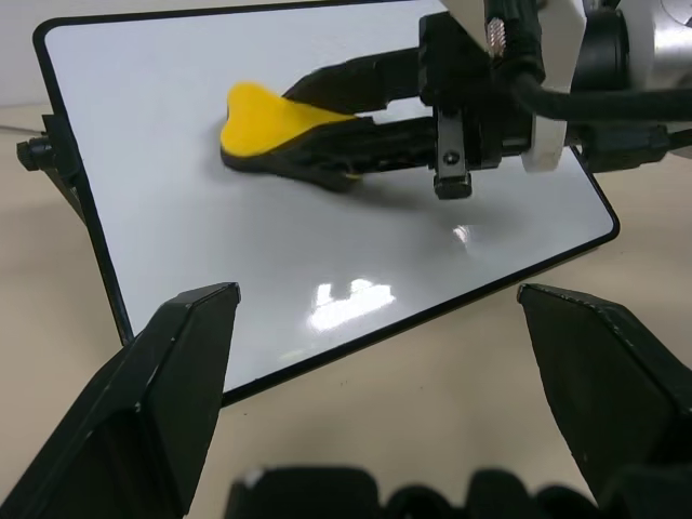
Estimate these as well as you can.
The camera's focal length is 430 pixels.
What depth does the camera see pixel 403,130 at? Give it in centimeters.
17.4

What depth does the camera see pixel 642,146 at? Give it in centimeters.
17.0

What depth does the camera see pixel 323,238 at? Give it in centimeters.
21.0

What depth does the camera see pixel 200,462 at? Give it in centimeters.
7.7

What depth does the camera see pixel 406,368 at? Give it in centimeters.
19.5

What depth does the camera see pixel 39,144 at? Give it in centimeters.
18.7

